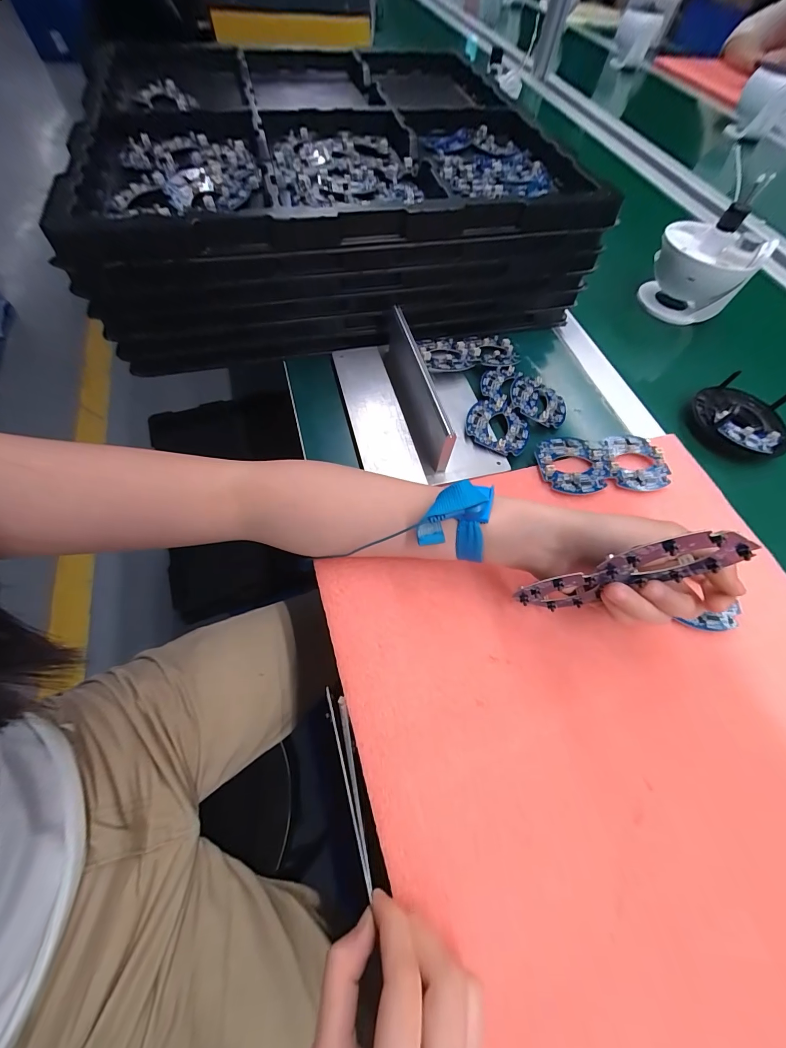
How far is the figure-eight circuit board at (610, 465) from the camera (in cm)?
34.4
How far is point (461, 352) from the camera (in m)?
0.399
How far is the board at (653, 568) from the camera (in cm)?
21.6
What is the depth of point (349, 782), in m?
0.220
